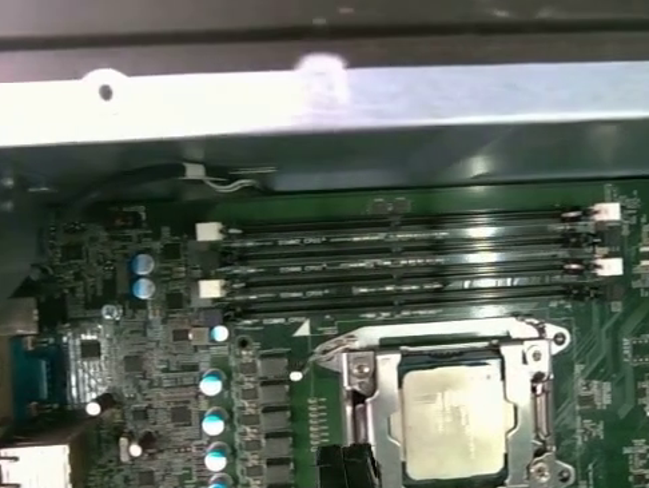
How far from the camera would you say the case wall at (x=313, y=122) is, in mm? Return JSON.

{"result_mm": 59}

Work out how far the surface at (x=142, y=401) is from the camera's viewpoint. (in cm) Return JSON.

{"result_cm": 20.3}

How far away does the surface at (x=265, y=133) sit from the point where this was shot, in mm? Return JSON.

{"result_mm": 59}

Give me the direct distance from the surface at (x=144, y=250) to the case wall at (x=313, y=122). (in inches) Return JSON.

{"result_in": 6.4}

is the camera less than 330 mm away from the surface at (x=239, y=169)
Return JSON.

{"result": true}

